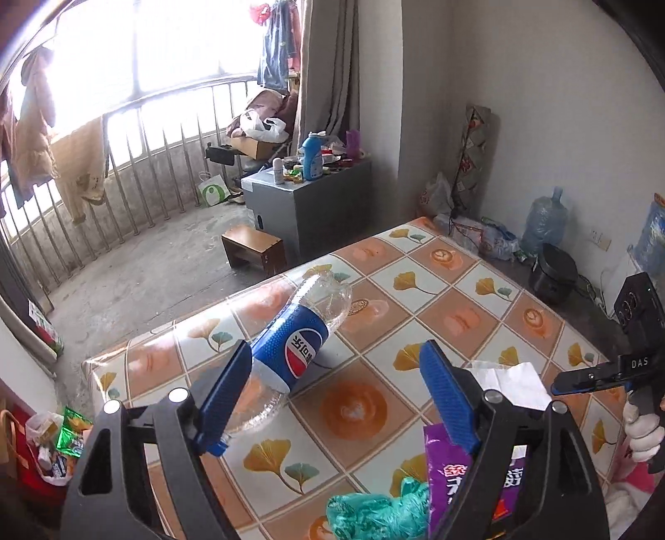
Point to a tissue, then give the depth in inches.
=> (509, 384), 9 inches
Point (384, 87) vs the bottle located at (291, 349), which is nearer the lens?
=> bottle located at (291, 349)
